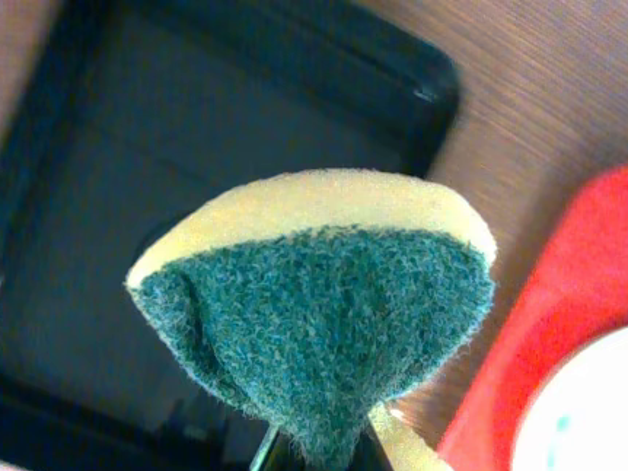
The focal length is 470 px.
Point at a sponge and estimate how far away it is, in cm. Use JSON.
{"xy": [311, 290], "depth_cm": 6.6}
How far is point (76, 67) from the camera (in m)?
0.237
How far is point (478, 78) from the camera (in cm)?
27.5
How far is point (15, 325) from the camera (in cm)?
25.6
